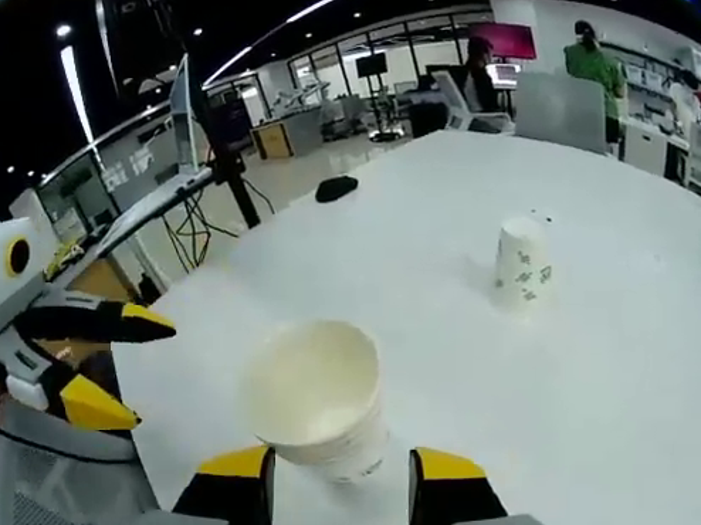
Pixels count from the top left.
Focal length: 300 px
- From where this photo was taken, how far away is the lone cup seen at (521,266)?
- 0.24 meters
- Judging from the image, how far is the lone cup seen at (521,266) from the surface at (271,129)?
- 5.00 meters
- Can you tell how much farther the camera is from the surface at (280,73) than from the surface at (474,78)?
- 3.81 meters
